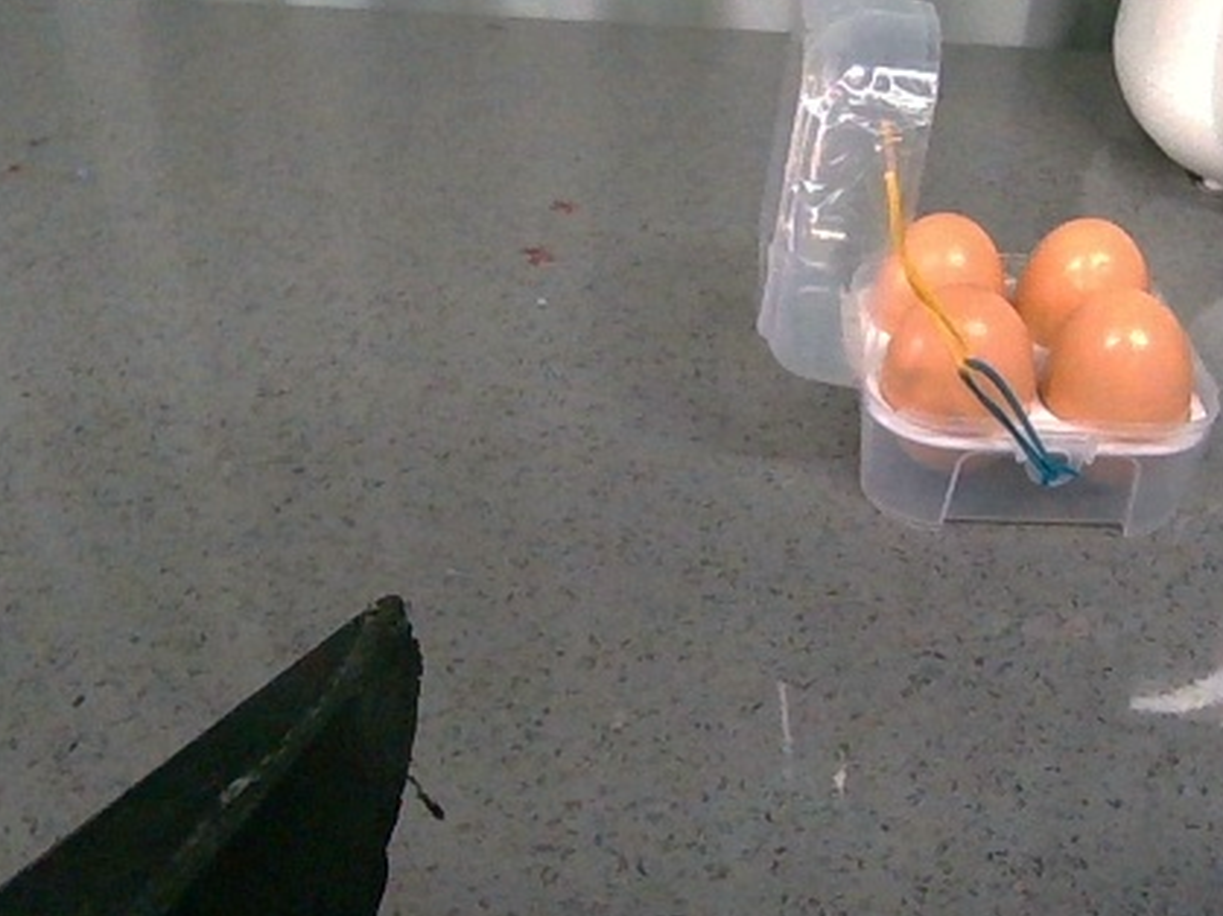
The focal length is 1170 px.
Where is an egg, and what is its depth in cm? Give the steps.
Pixel: (1122, 363)
Edges: (1049, 357), (1192, 357)
Size in pixels = 1192 - 1049 = 143 px
Actual size: about 3.8 cm
Depth = focal length * actual size / size in pixels = 1170 * 3.8 / 143 = 31.1 cm
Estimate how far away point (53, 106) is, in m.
0.582
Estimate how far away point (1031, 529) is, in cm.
33.1
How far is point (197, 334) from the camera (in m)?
0.399
